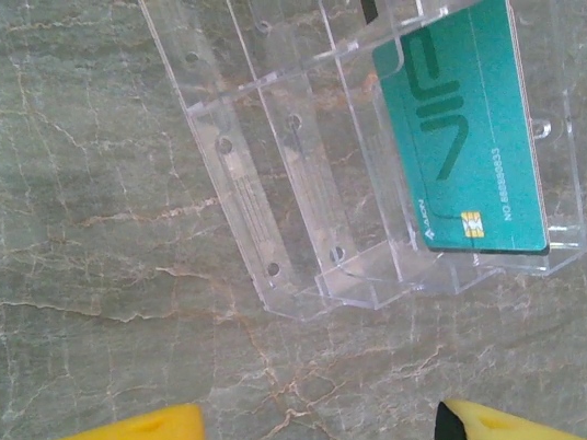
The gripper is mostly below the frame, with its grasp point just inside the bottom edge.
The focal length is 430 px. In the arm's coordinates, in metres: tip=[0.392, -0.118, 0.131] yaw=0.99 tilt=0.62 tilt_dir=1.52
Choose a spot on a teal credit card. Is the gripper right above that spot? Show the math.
Teal credit card: pixel (456, 95)
Spot straight below the gripper: (185, 310)
Gap right in the image ~ 0.080 m
Gap up in the image ~ 0.084 m
Image right, in the arm's axes = (cos(yaw), sin(yaw)) = (cos(0.99), sin(0.99)) = (0.549, 0.836)
Image up, in the arm's axes = (-sin(yaw), cos(yaw)) = (-0.836, 0.549)
Move = gap right * image right + gap up * image up = 0.080 * (0.549, 0.836) + 0.084 * (-0.836, 0.549) = (-0.026, 0.113) m
Target = tip + move = (0.392, -0.118) + (-0.026, 0.113) = (0.366, -0.005) m
Length of the move = sqrt((-0.026)**2 + 0.113**2) = 0.116 m
Lined up (within 0.02 m)? 0.116 >= 0.02, so no
